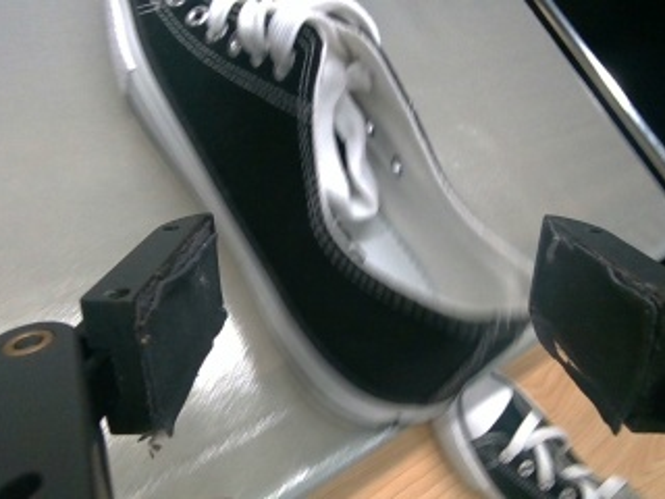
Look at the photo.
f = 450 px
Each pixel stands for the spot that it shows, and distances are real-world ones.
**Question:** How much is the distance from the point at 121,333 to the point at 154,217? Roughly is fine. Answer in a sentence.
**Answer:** The vector from the point at 121,333 to the point at 154,217 has a length of 33 cm.

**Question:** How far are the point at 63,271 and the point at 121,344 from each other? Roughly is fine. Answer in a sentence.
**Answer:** From the point at 63,271 to the point at 121,344 it is 31 cm.

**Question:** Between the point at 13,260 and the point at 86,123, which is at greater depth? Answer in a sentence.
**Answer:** Measured from the camera, the farther of the point at 13,260 and the point at 86,123 is the point at 86,123.

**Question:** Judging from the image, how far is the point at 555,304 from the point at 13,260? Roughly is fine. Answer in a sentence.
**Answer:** Between the point at 555,304 and the point at 13,260, the distance is 36 cm.

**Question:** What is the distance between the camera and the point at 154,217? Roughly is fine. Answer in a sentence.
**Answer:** The camera is separated from the point at 154,217 by 38 cm.

